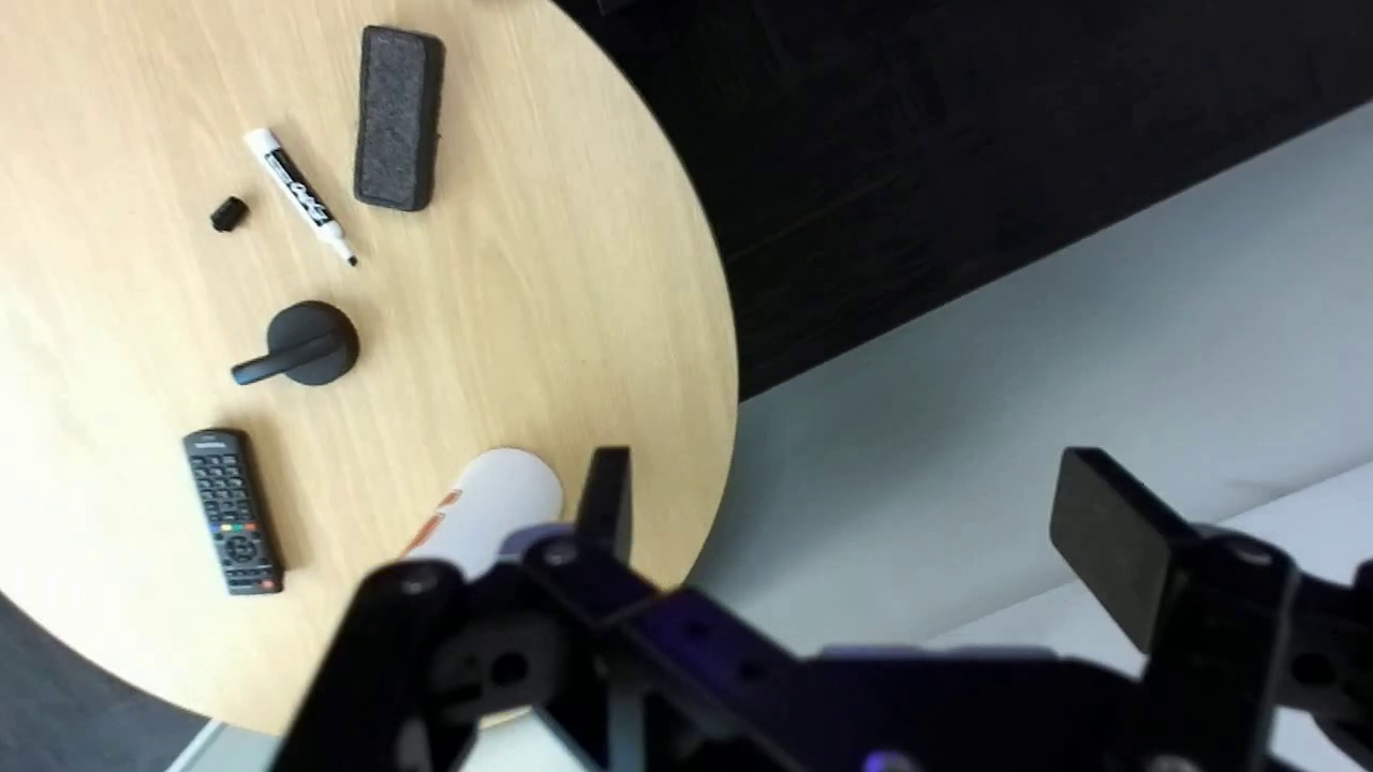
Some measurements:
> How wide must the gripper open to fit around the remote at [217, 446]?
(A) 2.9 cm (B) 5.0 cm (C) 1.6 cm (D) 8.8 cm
B
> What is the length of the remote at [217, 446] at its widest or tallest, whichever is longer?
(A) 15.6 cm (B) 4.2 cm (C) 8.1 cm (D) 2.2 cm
A
